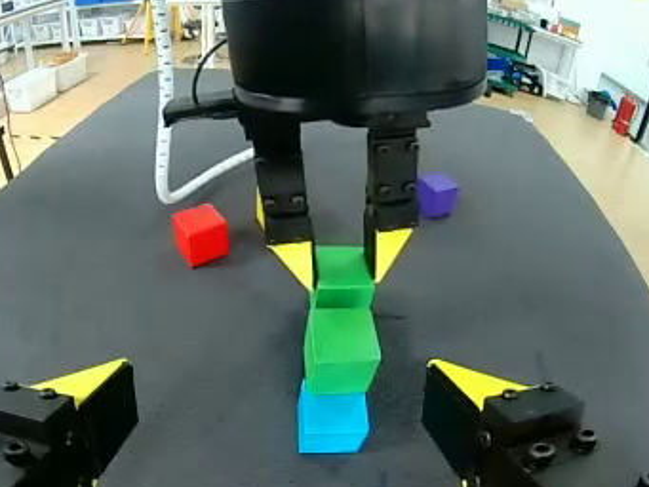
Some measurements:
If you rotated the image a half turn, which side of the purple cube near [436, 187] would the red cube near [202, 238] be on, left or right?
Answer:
right
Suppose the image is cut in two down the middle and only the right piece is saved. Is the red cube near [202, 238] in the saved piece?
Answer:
no
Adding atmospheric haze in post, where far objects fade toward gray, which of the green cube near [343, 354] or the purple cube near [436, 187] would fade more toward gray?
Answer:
the purple cube
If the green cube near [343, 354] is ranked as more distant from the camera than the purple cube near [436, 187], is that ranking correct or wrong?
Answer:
wrong
